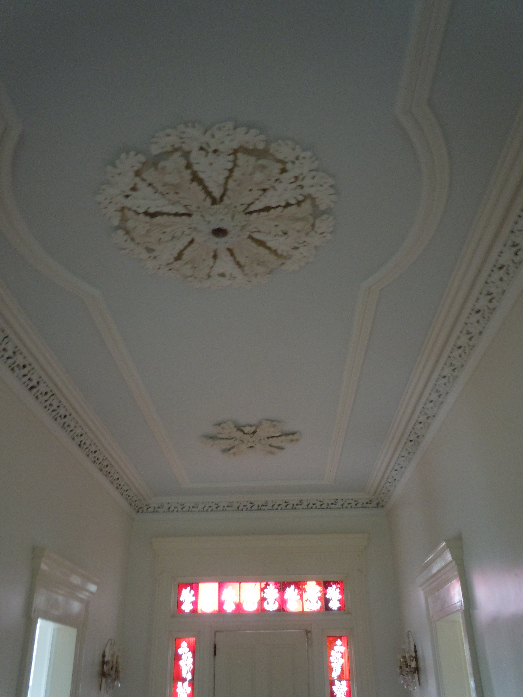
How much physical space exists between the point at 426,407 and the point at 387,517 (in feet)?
9.37

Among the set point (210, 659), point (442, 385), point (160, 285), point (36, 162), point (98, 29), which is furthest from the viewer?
point (210, 659)

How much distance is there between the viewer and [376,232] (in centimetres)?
303

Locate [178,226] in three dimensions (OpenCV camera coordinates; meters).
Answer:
(-0.43, -0.63, 2.96)

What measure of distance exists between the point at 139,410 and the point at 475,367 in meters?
2.68

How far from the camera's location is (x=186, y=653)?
20.9 ft

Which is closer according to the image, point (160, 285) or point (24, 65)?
point (24, 65)

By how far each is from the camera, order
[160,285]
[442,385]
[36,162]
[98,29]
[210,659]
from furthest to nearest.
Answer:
[210,659], [442,385], [160,285], [36,162], [98,29]

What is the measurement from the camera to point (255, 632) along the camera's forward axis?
6434 millimetres

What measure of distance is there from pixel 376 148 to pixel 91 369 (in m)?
2.63

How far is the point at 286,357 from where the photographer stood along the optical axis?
413 centimetres

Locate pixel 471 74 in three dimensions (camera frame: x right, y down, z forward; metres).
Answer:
(0.82, -1.07, 2.25)

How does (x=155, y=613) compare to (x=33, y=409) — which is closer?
(x=33, y=409)

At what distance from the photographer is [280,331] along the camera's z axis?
3824 millimetres

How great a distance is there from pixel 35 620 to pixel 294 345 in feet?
8.72

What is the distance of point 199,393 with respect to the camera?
15.1 ft

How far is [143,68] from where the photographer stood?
2227 millimetres

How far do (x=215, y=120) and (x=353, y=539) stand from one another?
553 centimetres

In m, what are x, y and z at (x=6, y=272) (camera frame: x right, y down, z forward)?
(-1.43, -0.43, 3.22)

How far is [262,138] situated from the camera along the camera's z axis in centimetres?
250

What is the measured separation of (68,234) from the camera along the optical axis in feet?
9.86

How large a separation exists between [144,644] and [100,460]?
236 centimetres

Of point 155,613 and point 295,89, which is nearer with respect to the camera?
point 295,89
